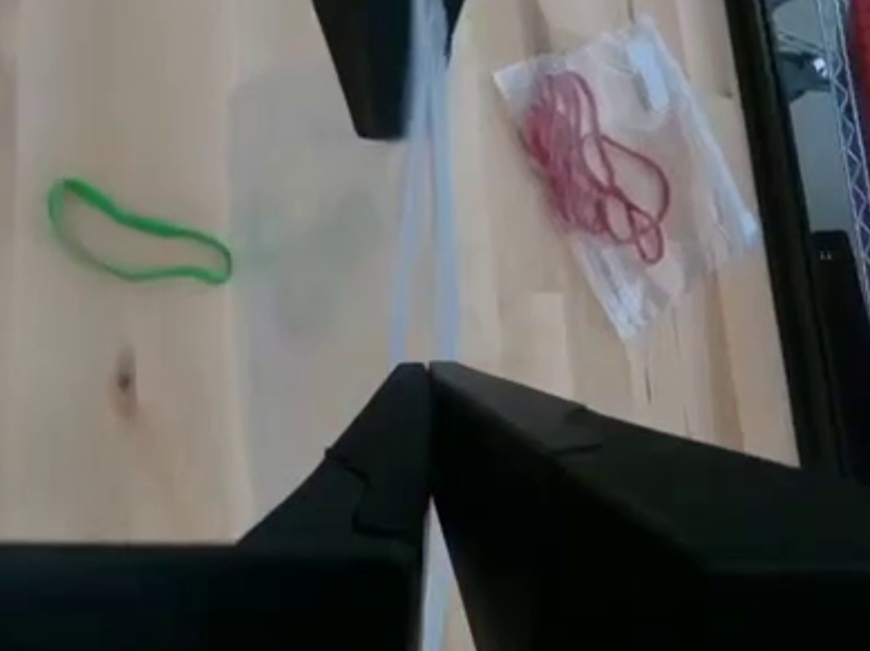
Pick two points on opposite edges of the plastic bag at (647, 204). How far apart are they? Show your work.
Actual span: about 15.7 cm
Edges: (574, 51), (688, 289)
Span in pixels = sqrt((688 - 574)^2 + (289 - 51)^2) = 264 px
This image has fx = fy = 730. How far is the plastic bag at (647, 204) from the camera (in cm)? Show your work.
Depth = focal length * actual span / span in pixels = 730 * 15.7 / 264 = 43.4 cm
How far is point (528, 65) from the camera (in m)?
0.40
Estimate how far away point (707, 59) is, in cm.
48.7
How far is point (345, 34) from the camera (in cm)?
13.4
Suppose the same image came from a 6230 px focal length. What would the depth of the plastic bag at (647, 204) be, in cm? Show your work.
Depth = focal length * actual span / span in pixels = 6230 * 15.7 / 264 = 370.5 cm
